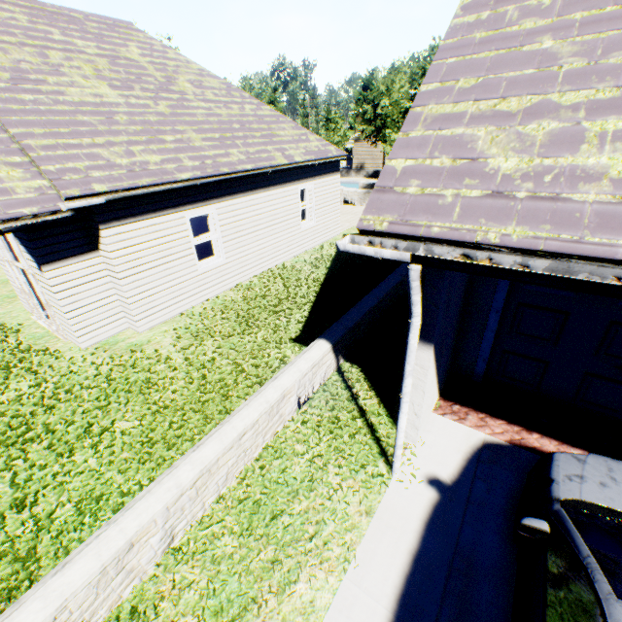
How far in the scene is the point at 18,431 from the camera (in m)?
5.34

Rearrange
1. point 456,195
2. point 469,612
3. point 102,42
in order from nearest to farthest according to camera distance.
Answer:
1. point 456,195
2. point 469,612
3. point 102,42

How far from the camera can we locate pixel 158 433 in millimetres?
5168

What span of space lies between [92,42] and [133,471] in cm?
1151

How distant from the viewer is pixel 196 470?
3.76 meters

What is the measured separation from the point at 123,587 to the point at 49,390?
4.62 metres

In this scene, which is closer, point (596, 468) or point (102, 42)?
point (596, 468)

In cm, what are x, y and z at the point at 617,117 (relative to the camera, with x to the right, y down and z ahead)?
(229, -145, 232)

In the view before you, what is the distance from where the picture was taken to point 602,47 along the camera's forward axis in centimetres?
262

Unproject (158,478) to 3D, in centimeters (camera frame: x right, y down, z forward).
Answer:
(-180, 198, 368)

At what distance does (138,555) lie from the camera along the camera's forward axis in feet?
11.0

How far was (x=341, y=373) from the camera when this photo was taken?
6215 mm

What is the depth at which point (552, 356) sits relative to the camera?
5.01 m

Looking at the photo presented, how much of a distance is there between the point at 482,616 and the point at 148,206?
354 inches

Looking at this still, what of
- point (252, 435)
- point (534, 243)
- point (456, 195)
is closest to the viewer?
point (534, 243)

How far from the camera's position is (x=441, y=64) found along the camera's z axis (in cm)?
334

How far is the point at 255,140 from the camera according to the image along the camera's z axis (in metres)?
10.4

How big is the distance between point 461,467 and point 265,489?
2772 mm

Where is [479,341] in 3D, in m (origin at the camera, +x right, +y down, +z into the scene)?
(3.01, 0.55, 5.55)

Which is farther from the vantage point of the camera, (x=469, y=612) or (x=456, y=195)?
(x=469, y=612)

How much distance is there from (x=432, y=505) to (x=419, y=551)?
59 cm

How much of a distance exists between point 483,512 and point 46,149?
32.0 ft

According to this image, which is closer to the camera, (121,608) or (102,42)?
(121,608)
